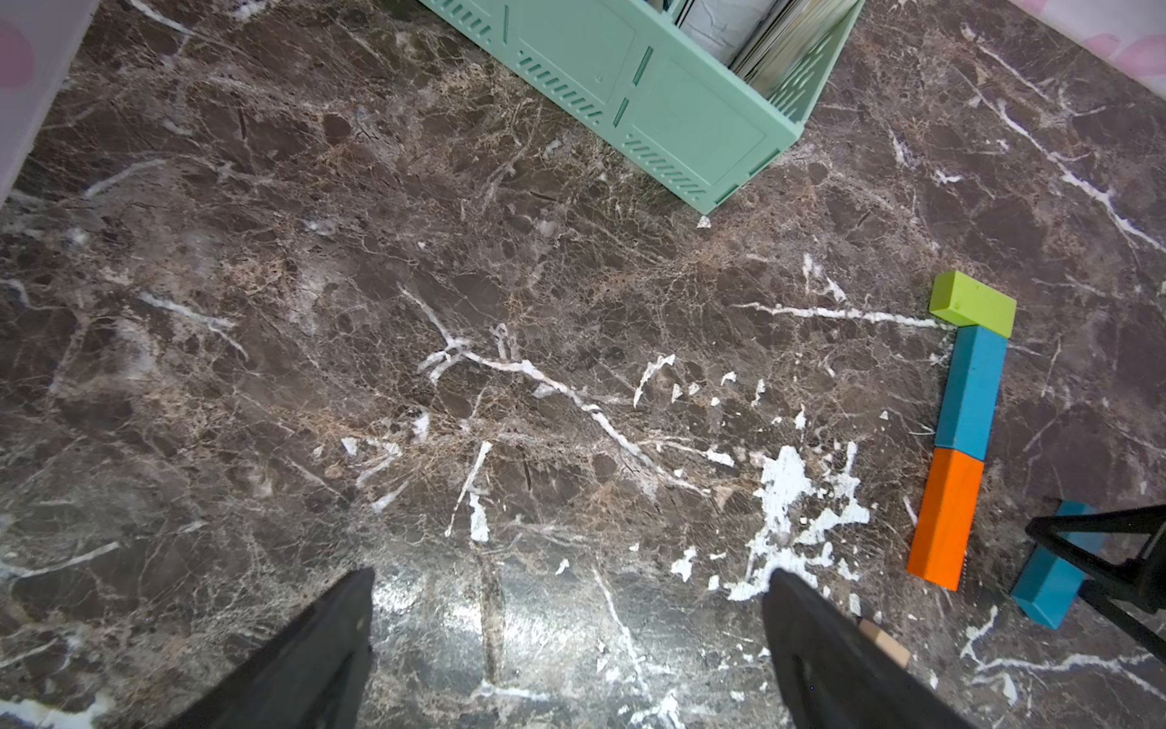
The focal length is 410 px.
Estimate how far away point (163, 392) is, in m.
0.22
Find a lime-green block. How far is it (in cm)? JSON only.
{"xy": [965, 302], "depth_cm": 30.3}
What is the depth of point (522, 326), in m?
0.26
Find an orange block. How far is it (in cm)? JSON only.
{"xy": [957, 472], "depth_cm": 29.1}
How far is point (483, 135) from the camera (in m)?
0.26
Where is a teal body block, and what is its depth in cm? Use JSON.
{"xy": [978, 358], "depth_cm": 30.2}
